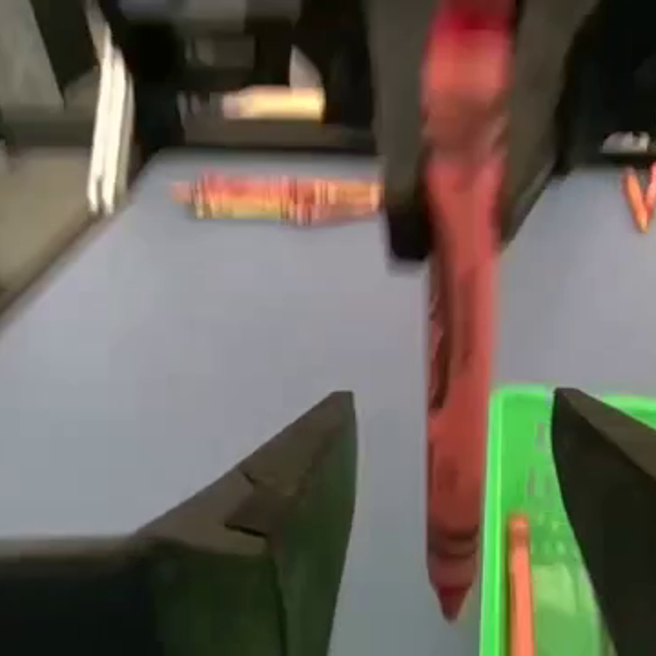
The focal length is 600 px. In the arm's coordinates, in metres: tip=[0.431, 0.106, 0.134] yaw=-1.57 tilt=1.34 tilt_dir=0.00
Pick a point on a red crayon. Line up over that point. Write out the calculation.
Red crayon: at (469, 46)
Where the gripper would land: (454, 427)
Gap right in the picture ≈ 0.001 m
Gap up in the picture ≈ 0.009 m
Picture right, in the arm's axes = (cos(yaw), sin(yaw)) = (cos(-1.57), sin(-1.57)) = (0.001, -1.000)
Picture up, in the arm's axes = (-sin(yaw), cos(yaw)) = (1.000, 0.001)
Move = gap right · picture right + gap up · picture up = 0.001 · (0.001, -1.000) + 0.009 · (1.000, 0.001) = (0.009, -0.001) m
New position = tip + move = (0.431, 0.106) + (0.009, -0.001) = (0.440, 0.105) m
Length of the move = √(0.009² + (-0.001)²) = 0.009 m
Lined up before the move (within 0.02 m)? 0.009 < 0.02, so yes
